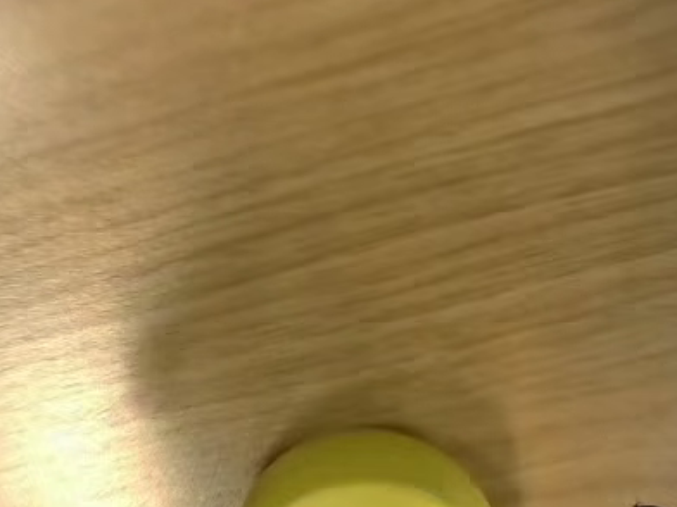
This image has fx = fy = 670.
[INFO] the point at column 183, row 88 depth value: 4.7 in
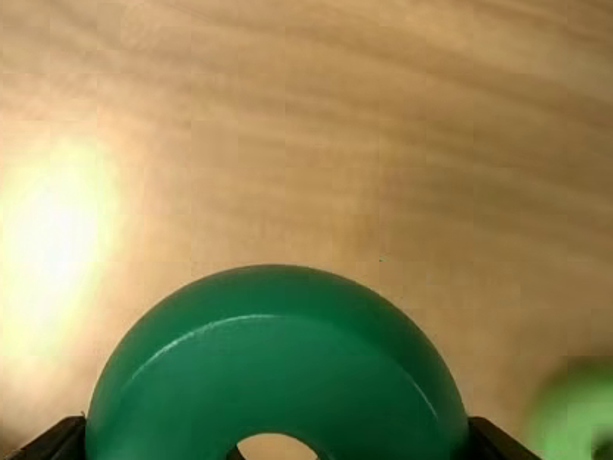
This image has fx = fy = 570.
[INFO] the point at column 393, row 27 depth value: 7.6 in
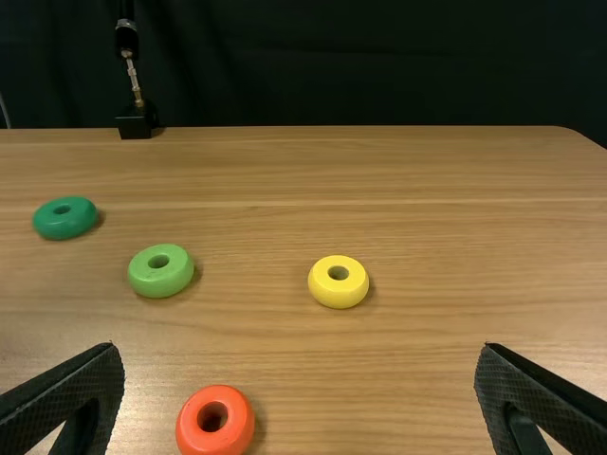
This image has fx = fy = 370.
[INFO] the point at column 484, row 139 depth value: 22.2 in
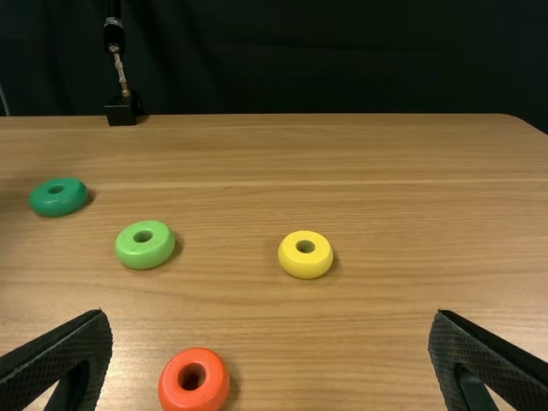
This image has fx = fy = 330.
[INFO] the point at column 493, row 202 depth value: 15.2 in
